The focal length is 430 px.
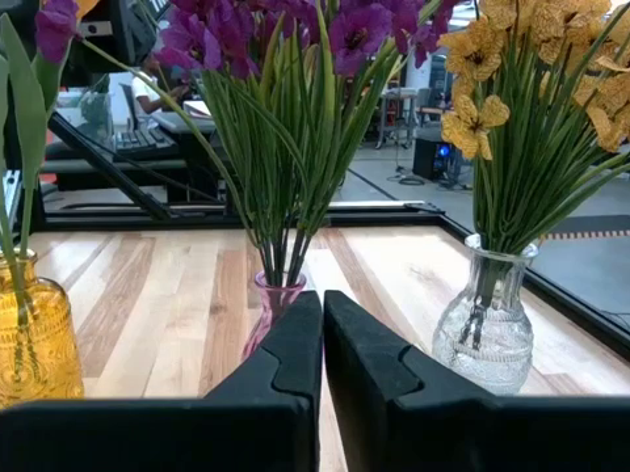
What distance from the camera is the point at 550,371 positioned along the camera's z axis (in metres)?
0.410

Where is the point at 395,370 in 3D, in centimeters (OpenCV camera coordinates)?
(1.2, 2.0, 6.6)

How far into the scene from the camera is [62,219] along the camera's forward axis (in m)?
0.730

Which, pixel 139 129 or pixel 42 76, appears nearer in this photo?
pixel 42 76

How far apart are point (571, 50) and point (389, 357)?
0.269 m

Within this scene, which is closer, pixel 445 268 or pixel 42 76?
pixel 42 76

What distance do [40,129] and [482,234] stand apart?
0.312m

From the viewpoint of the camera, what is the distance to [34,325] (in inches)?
11.11

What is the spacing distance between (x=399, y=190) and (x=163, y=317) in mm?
4126

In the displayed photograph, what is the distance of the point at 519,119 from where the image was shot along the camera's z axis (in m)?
0.281

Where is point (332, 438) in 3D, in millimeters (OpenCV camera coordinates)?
(13, 153, 321)

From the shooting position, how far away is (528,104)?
0.902ft

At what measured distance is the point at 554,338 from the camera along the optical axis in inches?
18.34

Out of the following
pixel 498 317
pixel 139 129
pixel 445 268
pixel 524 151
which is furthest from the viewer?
pixel 139 129

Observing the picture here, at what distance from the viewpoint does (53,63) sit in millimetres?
243

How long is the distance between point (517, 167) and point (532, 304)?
12.11 inches

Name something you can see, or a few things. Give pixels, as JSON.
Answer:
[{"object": "pink vase", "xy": [278, 304]}, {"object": "clear vase", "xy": [486, 321]}]

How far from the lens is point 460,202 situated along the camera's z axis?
4.268 meters
